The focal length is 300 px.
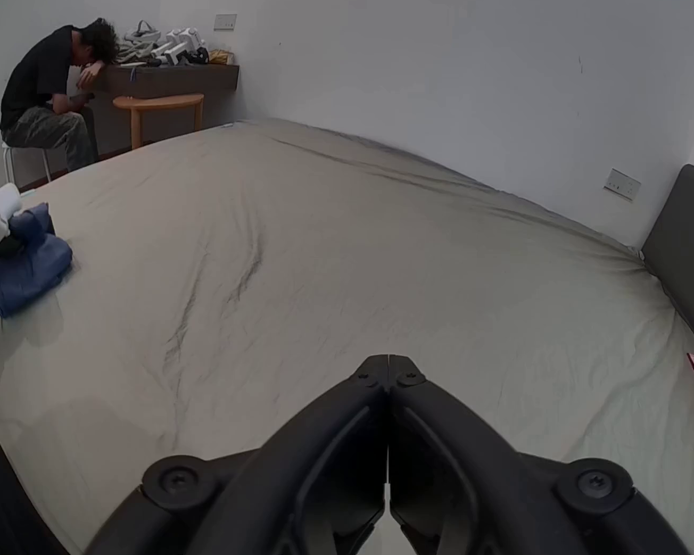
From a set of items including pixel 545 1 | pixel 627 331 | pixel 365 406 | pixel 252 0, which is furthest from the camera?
pixel 252 0

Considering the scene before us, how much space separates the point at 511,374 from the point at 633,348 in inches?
15.84

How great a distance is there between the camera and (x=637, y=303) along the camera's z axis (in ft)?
2.081

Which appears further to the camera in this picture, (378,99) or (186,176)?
(378,99)

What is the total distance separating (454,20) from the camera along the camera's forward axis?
0.847 m

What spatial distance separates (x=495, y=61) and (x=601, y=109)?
49.7 centimetres

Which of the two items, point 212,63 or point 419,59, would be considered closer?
point 419,59

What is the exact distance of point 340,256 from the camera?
0.598 m

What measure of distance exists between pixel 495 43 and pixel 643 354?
1201 mm

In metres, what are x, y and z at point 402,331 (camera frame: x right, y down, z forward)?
(0.085, 0.087, 0.470)

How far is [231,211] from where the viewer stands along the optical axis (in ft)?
2.117

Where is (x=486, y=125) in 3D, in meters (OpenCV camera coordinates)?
(0.568, -0.622, 1.041)

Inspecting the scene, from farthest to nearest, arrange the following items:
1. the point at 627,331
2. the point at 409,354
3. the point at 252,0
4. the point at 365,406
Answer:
1. the point at 252,0
2. the point at 627,331
3. the point at 409,354
4. the point at 365,406

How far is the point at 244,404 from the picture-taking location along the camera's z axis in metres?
0.337

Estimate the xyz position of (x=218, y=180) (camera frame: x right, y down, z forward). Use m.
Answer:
(-0.357, -0.251, 0.752)

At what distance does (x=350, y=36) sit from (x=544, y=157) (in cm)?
101.8

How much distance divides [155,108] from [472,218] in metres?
1.266

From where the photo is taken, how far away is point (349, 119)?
127.1 cm

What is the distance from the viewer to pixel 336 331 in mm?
452

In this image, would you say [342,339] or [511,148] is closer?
[342,339]

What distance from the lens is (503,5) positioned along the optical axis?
0.729 meters

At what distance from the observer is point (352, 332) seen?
1.491ft

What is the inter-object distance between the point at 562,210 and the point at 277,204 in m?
1.189
